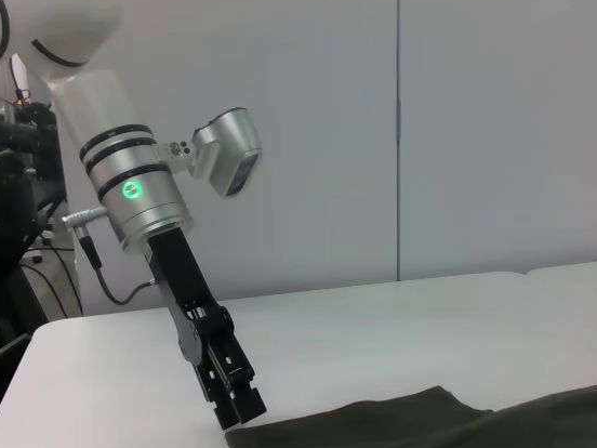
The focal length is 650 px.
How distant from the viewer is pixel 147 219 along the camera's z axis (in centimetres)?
46.6

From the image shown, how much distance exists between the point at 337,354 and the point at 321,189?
24.1 centimetres

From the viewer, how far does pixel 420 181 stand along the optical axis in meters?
0.825

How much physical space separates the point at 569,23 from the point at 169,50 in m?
0.481

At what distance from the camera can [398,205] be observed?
0.830 m

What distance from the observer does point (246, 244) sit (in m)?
0.814

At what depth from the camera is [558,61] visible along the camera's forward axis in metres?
0.813

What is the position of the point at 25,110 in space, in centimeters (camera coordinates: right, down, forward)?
(-62.6, -26.0, 153.5)

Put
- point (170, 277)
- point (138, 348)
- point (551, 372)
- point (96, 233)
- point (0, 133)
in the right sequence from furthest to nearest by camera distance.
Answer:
point (0, 133) → point (96, 233) → point (138, 348) → point (551, 372) → point (170, 277)

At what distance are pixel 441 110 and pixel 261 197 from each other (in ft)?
0.806

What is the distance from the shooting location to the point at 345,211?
0.821 meters

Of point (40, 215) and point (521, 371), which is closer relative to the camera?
point (521, 371)

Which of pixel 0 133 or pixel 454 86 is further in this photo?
pixel 0 133

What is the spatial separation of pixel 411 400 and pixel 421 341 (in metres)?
0.122

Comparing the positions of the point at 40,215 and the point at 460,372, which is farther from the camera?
the point at 40,215

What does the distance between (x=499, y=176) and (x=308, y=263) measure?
0.885 feet

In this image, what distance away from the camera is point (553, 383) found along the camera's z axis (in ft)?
1.835

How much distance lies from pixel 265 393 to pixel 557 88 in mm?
538

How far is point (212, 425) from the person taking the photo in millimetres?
524

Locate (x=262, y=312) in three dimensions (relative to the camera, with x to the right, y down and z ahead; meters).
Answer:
(-0.042, 0.102, 0.756)

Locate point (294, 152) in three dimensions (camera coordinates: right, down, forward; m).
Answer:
(-0.005, -0.087, 0.789)

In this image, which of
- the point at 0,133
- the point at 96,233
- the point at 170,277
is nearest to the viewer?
the point at 170,277

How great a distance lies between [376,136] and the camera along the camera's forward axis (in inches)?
31.47
